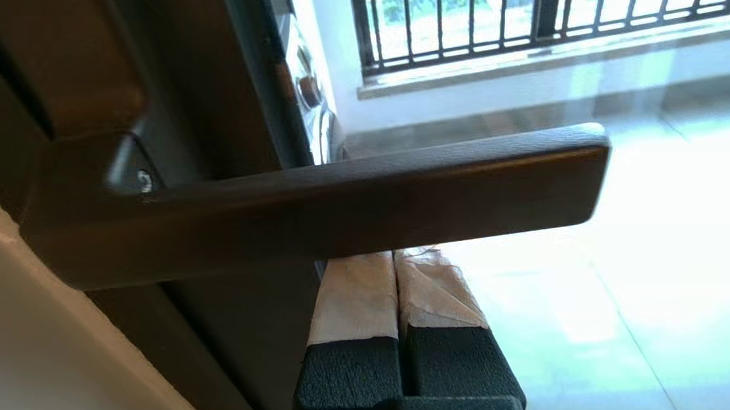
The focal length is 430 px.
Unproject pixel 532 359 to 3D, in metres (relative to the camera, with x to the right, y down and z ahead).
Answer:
(0.431, 0.398, 1.108)

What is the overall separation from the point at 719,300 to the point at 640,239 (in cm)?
24.3

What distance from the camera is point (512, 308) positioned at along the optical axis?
121.7 centimetres

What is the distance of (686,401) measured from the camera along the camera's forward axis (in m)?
1.04

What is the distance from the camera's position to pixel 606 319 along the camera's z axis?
116.9cm

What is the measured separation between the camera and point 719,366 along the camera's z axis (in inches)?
42.65

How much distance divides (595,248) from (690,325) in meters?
0.30

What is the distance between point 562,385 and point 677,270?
52.3 centimetres

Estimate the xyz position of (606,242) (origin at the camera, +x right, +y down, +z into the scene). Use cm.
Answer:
(73.6, 11.6, 133.5)

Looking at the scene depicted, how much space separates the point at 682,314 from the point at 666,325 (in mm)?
57

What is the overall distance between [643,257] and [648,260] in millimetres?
16

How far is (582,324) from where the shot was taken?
1.16 meters

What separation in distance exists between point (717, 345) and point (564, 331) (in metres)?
0.37

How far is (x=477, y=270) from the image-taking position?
1.32m

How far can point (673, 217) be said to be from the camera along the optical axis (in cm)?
137.8

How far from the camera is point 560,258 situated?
131.1cm

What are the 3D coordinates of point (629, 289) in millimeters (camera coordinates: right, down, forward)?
(746, 239, 1233)

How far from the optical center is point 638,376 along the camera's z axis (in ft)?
3.50
